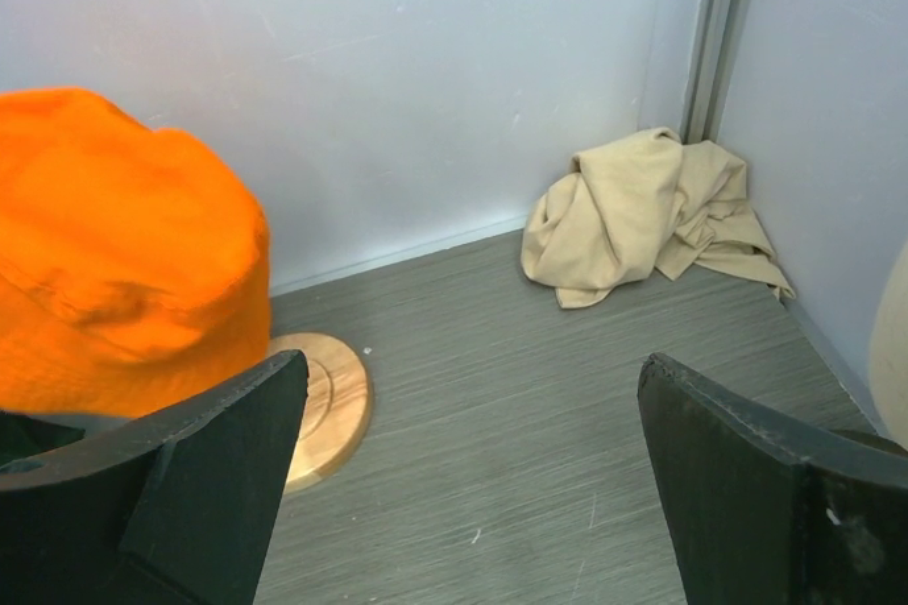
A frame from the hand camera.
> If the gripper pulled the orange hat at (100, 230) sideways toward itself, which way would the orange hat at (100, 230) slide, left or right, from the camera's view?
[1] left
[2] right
[2] right
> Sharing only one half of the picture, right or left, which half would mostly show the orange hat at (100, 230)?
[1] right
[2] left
[2] left
